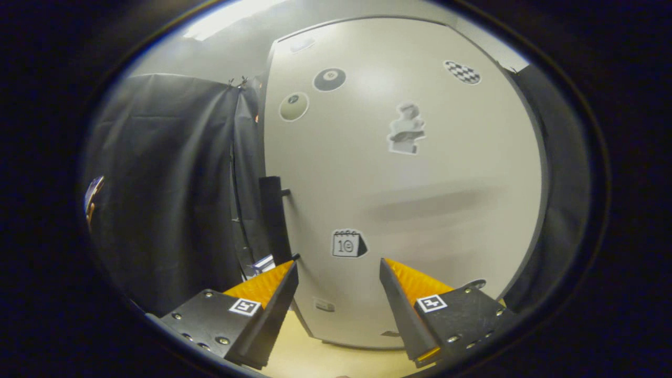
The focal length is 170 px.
Based on this photo, what's the distance between the calendar sticker seen at <348, 243> and the point at <345, 287>? Give it in centimeters.
=> 7.2
For the log: distance between the pale cabinet door seen at <409, 184> and the point at <459, 166>? Give it in centimeters.
=> 5.2
Work out whether the calendar sticker seen at <348, 243> or the pale cabinet door seen at <409, 184> is the more distant one.
=> calendar sticker
Now determine: the point at <346, 233> or the point at <395, 149>, which is farther from the camera?
=> point at <346, 233>
what depth is the point at <292, 208> at
Give it in centimeters.
=> 20.3
Between the point at <459, 166> and the point at <345, 287>, which is further from where the shot was taken?
=> point at <345, 287>
Find which of the point at <437, 223> and the point at <308, 161> lies farther from the camera.
=> point at <308, 161>
